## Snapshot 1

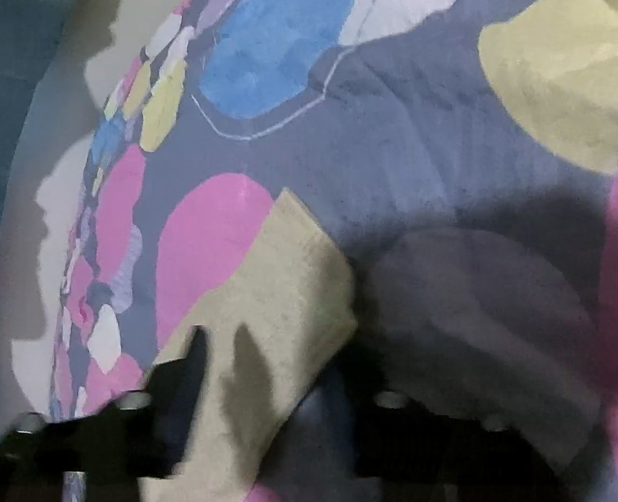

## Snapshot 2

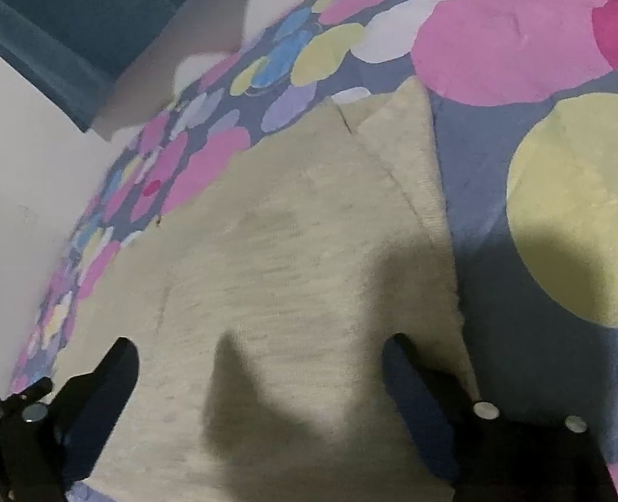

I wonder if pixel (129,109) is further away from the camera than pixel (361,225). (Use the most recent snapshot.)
Yep

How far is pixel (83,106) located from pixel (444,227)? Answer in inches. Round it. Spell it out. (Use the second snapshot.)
Thirty-four inches

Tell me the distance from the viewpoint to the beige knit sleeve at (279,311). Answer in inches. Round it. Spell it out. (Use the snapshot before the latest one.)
Five inches

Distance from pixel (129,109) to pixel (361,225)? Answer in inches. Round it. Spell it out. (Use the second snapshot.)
Thirty-three inches

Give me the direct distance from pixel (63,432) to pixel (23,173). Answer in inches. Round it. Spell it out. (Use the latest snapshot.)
Fifty-one inches

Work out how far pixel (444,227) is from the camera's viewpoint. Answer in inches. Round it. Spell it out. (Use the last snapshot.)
Five inches

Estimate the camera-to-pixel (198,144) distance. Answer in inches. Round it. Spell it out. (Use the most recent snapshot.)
Eighteen inches

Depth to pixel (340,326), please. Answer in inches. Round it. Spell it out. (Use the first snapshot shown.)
Four inches

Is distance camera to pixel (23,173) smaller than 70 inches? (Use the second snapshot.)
Yep

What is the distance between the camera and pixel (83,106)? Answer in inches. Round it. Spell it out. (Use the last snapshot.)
Twenty-six inches

